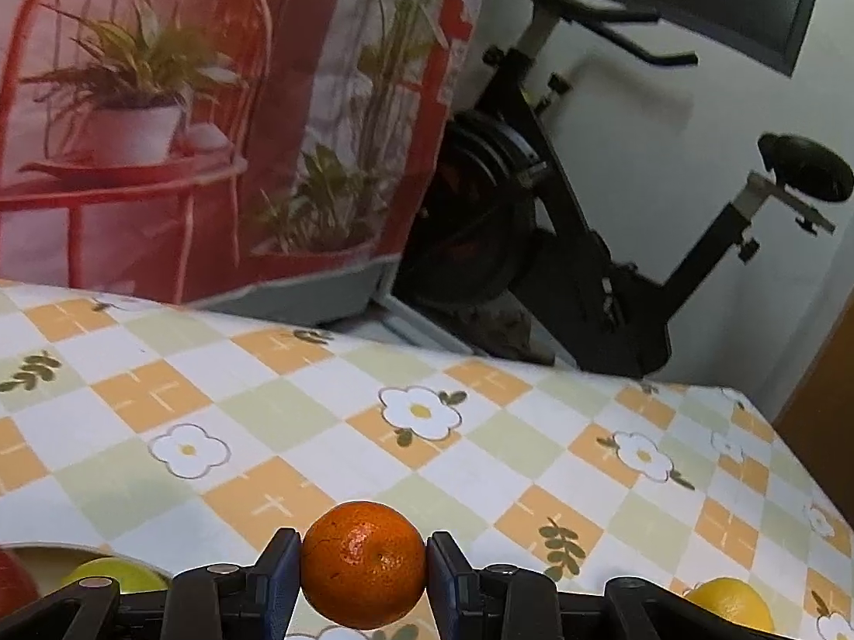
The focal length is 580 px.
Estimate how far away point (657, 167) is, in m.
1.196
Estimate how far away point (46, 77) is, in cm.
54.4
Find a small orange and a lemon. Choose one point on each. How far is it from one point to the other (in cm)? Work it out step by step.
Small orange: at (365, 569), depth ≈ 14.1 cm
Lemon: at (727, 598), depth ≈ 23.4 cm
Offset in the image plane ≈ 18.9 cm
Depth offset = 23.4 - 14.1 = 9.3 cm
Distance = √(offset in the image plane² + depth offset²) = √(18.9² + 9.3²) = 21.1 cm
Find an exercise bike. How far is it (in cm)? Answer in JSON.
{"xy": [477, 244], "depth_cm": 130.6}
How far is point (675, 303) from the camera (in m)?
1.043
